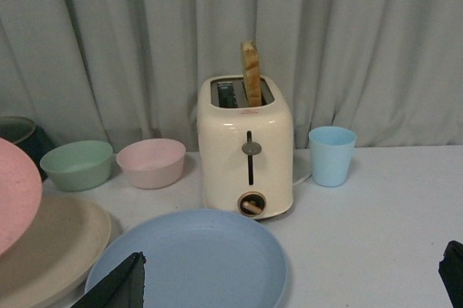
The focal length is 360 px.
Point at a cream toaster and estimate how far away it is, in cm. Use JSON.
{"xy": [245, 141], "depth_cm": 46.2}
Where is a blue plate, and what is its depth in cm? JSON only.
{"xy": [215, 264], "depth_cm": 45.8}
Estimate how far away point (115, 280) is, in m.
0.085
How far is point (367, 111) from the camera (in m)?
0.677
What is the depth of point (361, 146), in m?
0.727
